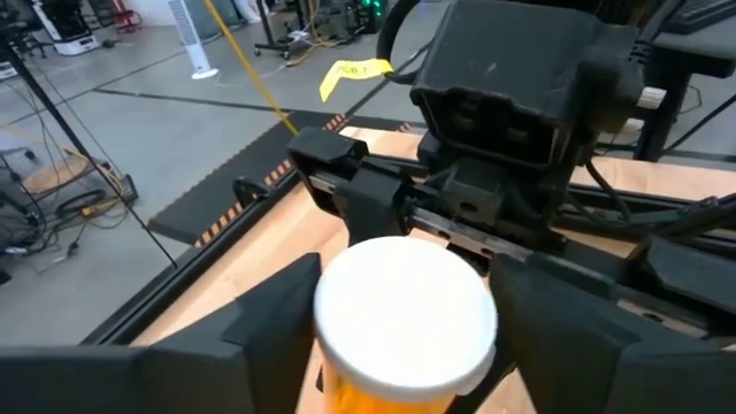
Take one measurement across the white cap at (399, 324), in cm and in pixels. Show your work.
Actual size ~ 4.3 cm
Edges: (315, 324), (497, 324)
Size in the image = 497 - 315 = 182 px
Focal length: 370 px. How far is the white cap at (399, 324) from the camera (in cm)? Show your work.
Depth = focal length * actual size / size in the image = 370 * 4.3 / 182 = 8.7 cm
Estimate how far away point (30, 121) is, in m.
2.906
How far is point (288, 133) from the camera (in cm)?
267.4
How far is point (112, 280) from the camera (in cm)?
174.4
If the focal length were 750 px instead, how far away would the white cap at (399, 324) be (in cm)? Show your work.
Depth = focal length * actual size / size in the image = 750 * 4.3 / 182 = 17.7 cm
